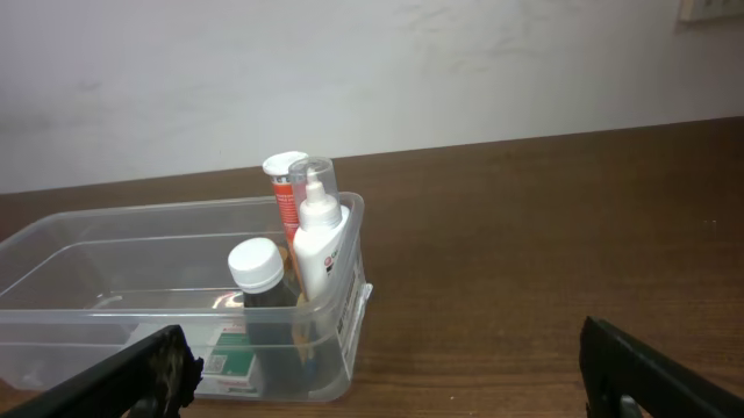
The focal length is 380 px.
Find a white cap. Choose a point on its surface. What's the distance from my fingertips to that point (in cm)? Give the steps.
Where the fingertips would meet: pixel (367, 346), depth ≈ 9.5 cm
White cap: pixel (254, 259), depth ≈ 22.0 cm
Ahead = object depth - fingertip depth = 22.0 - 9.5 = 12.5 cm
Right of the fingertips ≈ -6.7 cm
Down from the fingertips ≈ -0.5 cm
Distance = √(ahead² + right² + down²) = √(12.5² + (-6.7)² + (-0.5)²) = 14.2 cm
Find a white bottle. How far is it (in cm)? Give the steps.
Location: (323, 215)
Edge pixels: (297, 231), (339, 240)
Apparent size = √((339 - 297)² + (240 - 231)²) = 43 px
Real size ≈ 2.9 cm
Depth = focal length · real size / apparent size = 380 · 2.9 / 43 = 25.6 cm
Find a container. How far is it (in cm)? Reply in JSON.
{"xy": [114, 273], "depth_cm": 38.4}
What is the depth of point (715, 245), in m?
0.33
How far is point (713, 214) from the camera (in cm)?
36.7
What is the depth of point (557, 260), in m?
0.34
